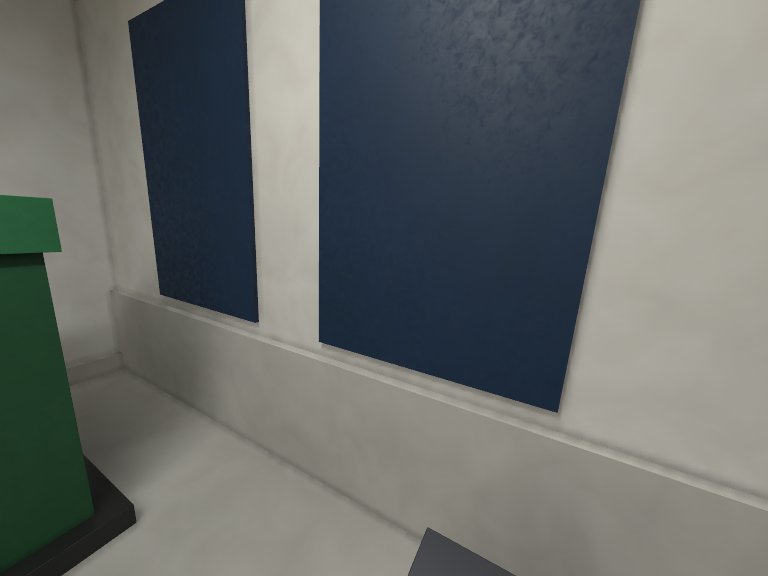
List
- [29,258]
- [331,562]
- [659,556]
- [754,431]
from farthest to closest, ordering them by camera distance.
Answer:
[331,562] > [29,258] > [659,556] > [754,431]

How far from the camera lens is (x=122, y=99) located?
7.866 feet

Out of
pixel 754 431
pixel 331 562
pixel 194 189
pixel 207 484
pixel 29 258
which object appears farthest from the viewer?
pixel 194 189

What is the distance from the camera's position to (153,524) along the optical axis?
5.224ft

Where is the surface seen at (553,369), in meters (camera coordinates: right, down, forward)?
(0.669, 0.322, 1.158)

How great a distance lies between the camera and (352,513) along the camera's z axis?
1708 millimetres

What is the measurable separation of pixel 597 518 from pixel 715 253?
1.05 metres

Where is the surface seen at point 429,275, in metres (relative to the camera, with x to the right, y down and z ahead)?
(0.208, -0.057, 1.342)

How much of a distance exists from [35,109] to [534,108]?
3752 millimetres

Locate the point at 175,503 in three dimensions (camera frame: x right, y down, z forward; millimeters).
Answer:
(-1218, 1259, 1714)

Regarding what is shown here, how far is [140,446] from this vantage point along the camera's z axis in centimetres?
211.5

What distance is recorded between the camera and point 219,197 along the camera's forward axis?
196.6 centimetres

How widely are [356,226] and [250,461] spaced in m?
1.79

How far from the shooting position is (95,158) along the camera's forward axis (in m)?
2.76

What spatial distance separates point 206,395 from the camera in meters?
2.42

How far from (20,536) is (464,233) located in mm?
2339

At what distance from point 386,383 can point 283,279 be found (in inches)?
35.70

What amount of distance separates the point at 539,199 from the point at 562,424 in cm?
90.9

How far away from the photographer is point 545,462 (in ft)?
3.94

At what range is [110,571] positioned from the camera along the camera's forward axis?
54.17 inches

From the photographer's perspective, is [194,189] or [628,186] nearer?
[628,186]

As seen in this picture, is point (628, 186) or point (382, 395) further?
point (382, 395)

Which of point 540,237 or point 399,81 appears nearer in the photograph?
point 540,237
